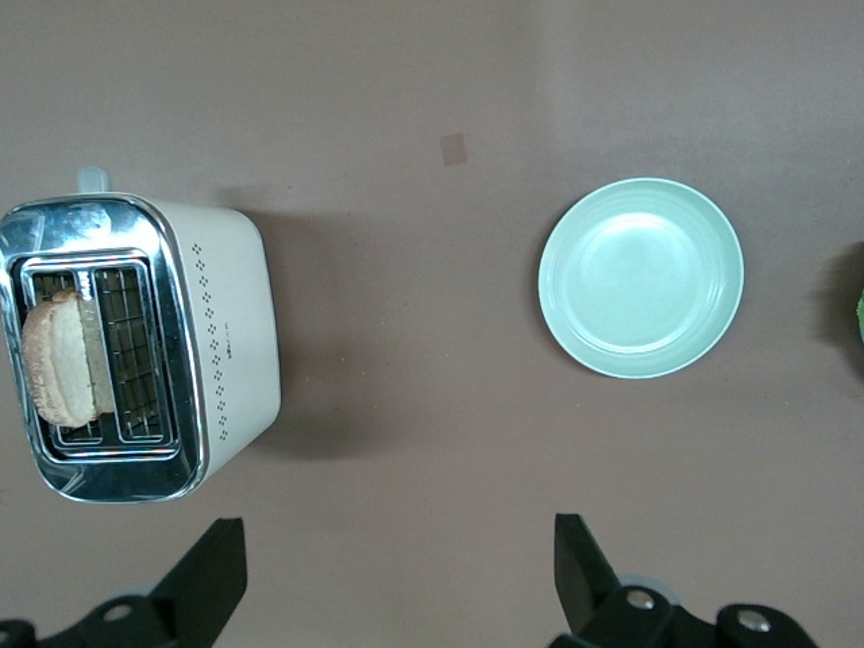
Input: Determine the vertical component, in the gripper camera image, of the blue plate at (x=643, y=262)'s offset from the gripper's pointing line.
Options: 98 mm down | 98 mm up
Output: 98 mm up
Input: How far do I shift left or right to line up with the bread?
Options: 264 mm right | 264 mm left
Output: 264 mm left
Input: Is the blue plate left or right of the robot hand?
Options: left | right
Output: right
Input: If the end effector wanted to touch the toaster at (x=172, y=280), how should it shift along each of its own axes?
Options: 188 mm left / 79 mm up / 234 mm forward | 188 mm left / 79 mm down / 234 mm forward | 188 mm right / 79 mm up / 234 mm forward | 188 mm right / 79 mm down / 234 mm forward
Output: 188 mm left / 79 mm up / 234 mm forward
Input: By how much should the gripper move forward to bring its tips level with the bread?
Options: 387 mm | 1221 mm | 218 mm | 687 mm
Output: 218 mm
